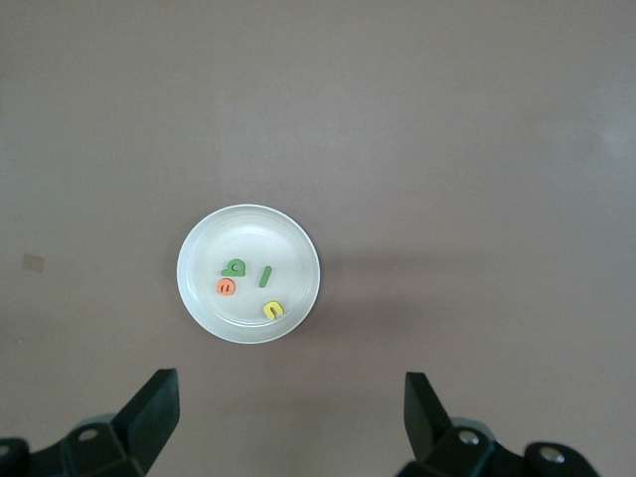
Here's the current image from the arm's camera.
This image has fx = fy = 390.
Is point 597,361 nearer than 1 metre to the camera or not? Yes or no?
yes

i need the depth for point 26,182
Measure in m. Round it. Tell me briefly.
Roughly 0.54 metres.

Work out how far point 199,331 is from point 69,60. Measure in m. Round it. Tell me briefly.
0.42 metres or so.

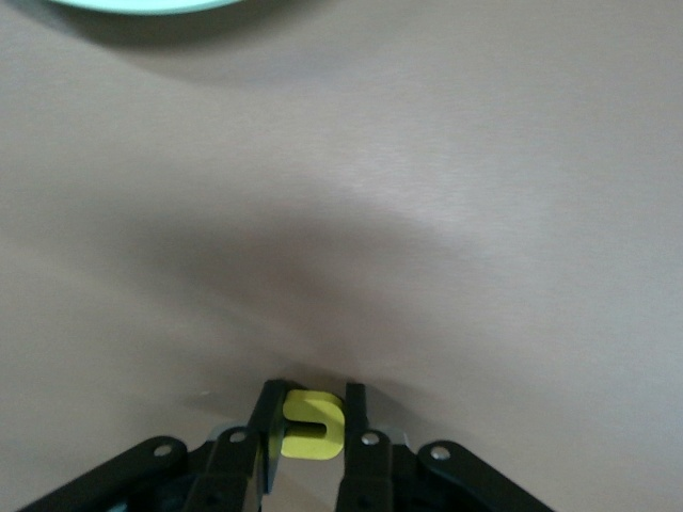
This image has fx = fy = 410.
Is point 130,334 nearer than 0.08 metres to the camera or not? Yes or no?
no

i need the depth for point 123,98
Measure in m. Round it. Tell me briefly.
Roughly 0.15 metres.

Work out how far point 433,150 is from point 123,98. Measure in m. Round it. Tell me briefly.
0.12 metres or so.

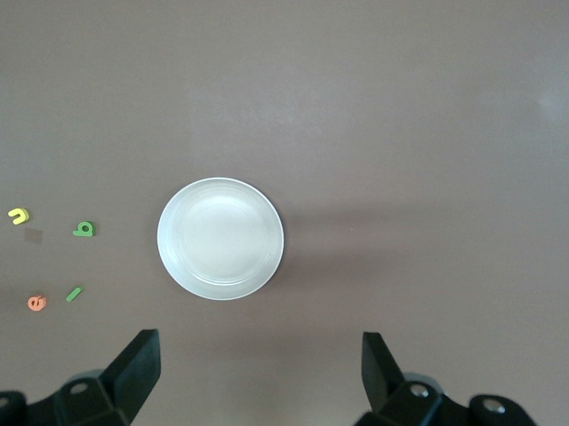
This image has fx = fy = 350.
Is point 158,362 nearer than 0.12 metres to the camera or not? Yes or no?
no

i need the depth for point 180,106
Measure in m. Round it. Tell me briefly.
Roughly 0.53 metres.

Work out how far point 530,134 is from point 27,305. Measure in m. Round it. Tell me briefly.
0.88 metres or so.

